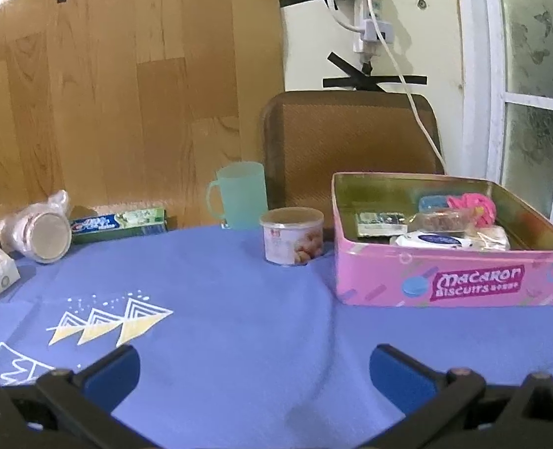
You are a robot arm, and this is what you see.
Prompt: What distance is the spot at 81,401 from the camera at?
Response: 68 millimeters.

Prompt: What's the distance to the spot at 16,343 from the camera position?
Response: 296 millimeters.

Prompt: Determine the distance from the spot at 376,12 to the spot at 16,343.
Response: 752 millimeters.

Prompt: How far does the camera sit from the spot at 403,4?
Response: 622 millimeters.

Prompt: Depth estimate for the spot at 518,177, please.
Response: 635 millimeters.

